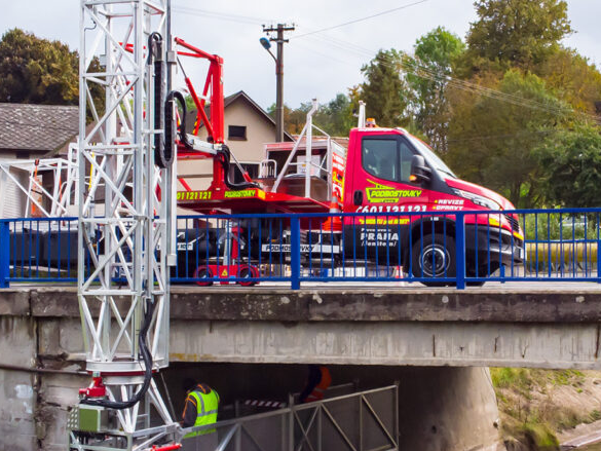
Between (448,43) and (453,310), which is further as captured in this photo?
(448,43)

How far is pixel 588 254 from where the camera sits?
1084 centimetres

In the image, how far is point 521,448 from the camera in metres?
21.7

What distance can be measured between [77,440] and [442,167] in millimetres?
6762

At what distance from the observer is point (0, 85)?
60.3 m

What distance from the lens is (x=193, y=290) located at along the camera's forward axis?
11674 millimetres

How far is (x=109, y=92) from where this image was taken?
37.7ft

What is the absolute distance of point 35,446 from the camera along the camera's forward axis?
12.4 meters

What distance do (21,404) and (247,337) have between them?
3403 millimetres

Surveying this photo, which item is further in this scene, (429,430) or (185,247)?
(429,430)

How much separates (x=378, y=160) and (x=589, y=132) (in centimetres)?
2820

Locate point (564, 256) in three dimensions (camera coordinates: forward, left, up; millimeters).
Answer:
(11098, -3121, -364)

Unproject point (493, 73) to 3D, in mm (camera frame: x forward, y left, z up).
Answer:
(51608, -10640, 8376)

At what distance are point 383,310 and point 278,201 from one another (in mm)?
3976

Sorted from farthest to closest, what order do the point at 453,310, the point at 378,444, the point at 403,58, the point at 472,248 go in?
the point at 403,58, the point at 378,444, the point at 472,248, the point at 453,310

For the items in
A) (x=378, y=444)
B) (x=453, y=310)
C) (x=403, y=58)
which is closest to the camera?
(x=453, y=310)

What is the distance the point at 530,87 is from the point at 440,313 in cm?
3553

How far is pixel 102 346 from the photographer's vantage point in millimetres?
10954

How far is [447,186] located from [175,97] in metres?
4.52

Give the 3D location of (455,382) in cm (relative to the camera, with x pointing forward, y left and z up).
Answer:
(1900, -312, -316)

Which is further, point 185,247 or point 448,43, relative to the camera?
point 448,43

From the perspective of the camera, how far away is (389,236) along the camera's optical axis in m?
12.5

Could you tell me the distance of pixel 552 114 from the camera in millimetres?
43644
